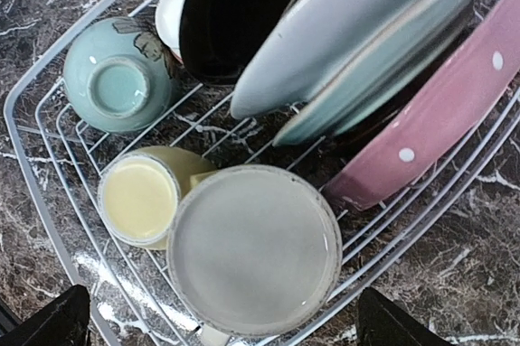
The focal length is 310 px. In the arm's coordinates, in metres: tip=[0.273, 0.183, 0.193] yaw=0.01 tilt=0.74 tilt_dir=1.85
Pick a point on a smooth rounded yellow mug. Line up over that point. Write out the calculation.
Smooth rounded yellow mug: at (143, 187)
Going straight down, the gripper lands at: (238, 294)
Error right in the picture ≈ -0.063 m
Error up in the picture ≈ 0.053 m
Picture right, in the arm's axes = (cos(yaw), sin(yaw)) = (cos(0.01), sin(0.01)) = (1.000, 0.010)
Picture up, in the arm's axes = (-sin(yaw), cos(yaw)) = (-0.010, 1.000)
Move = error right × picture right + error up × picture up = -0.063 × (1.000, 0.010) + 0.053 × (-0.010, 1.000) = (-0.064, 0.052) m
Goal = tip + move = (0.273, 0.183) + (-0.064, 0.052) = (0.209, 0.235) m
Distance to move = √((-0.064)² + 0.052²) = 0.082 m
Lined up already (within 0.02 m)? 0.082 ≥ 0.02, so no
